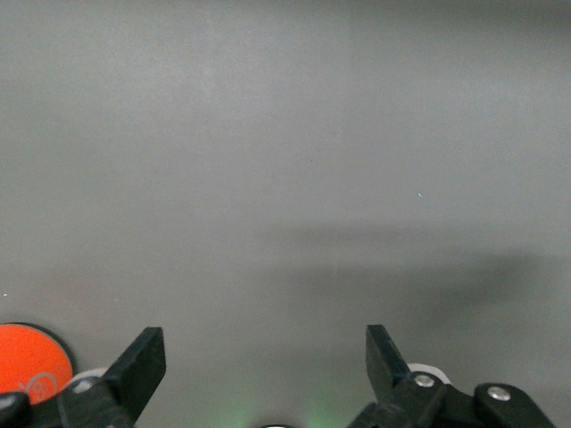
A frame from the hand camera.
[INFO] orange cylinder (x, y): (x=32, y=360)
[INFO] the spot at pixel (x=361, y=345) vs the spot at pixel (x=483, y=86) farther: The spot at pixel (x=361, y=345)
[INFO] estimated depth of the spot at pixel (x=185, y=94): 53cm
